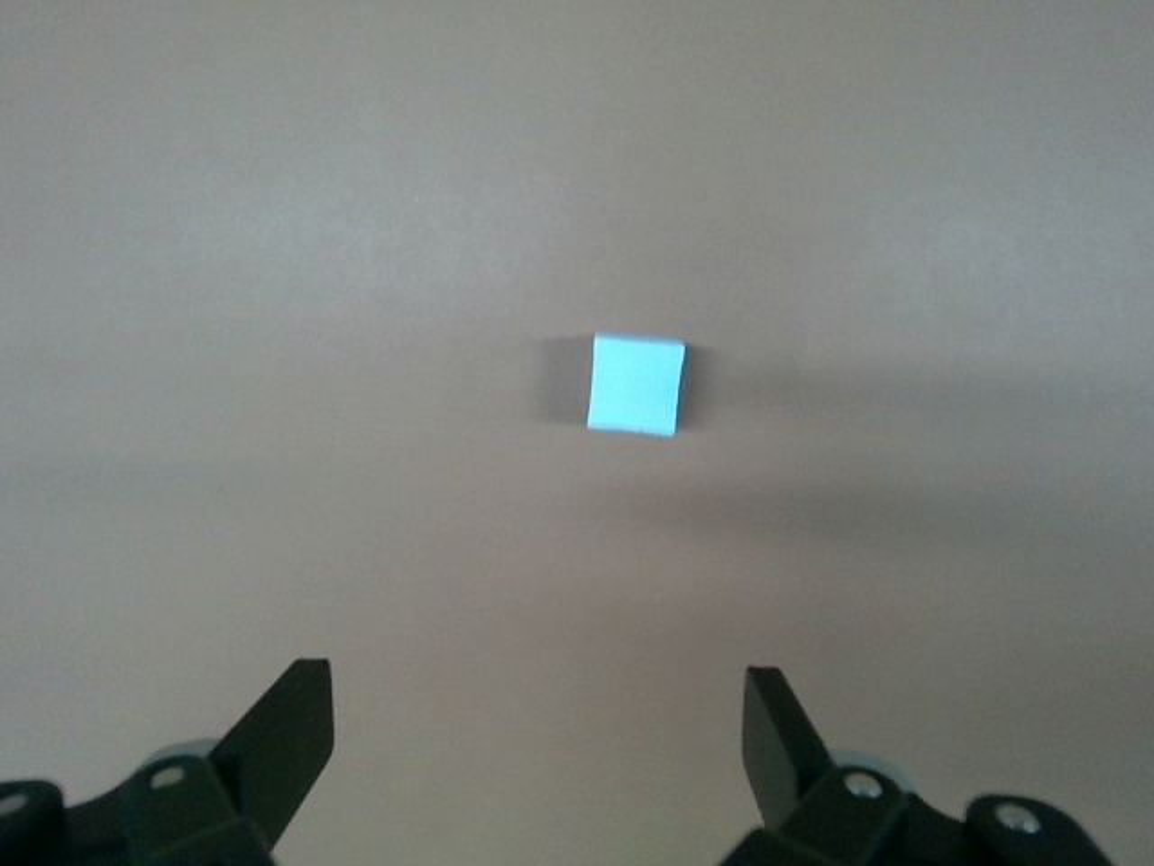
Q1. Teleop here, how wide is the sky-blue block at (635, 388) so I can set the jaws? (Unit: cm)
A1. To fit around the sky-blue block at (635, 388), the fingers should spread 5.8 cm.

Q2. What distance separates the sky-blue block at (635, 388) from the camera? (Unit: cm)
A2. From the lens, the sky-blue block at (635, 388) is about 46.0 cm away.

